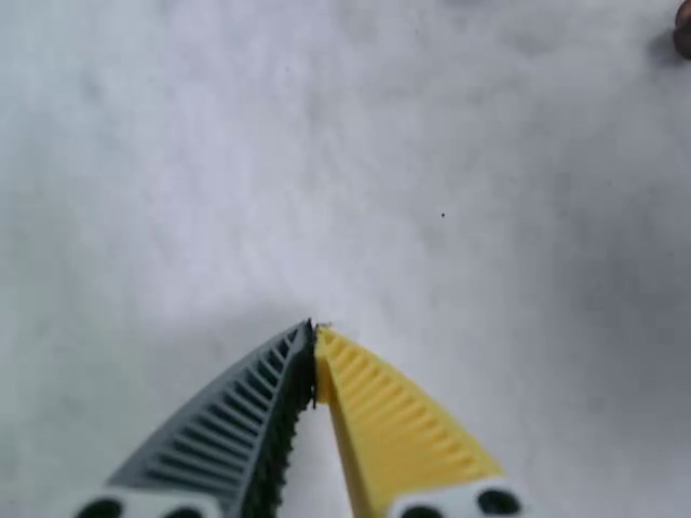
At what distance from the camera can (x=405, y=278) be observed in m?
0.14

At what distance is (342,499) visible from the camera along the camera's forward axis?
13.5 cm

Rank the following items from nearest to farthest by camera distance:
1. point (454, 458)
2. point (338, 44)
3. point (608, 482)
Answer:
1. point (454, 458)
2. point (608, 482)
3. point (338, 44)

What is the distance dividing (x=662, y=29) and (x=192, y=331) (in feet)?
0.54

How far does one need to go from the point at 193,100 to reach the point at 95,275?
62 millimetres

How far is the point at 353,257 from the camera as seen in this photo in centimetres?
14.3

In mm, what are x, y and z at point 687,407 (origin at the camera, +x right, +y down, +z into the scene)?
(92, 40, 131)

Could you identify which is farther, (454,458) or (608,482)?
(608,482)

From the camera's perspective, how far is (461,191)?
143 mm

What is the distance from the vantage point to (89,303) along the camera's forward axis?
14.8 centimetres

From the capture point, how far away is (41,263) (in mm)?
150

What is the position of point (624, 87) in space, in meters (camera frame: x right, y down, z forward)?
(0.081, -0.050, 0.143)

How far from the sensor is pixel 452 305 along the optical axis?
5.49 inches

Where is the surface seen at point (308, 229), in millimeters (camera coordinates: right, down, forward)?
(-11, -9, 145)

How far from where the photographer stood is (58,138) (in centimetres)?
15.5

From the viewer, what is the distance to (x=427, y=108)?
14.7cm

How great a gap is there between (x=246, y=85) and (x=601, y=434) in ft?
0.47

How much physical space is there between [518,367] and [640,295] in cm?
3.9

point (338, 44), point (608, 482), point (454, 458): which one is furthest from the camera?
point (338, 44)

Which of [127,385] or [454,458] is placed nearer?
[454,458]

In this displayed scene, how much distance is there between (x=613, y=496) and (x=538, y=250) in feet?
0.23

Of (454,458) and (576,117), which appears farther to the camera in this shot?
(576,117)

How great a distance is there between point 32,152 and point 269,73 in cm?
7.9
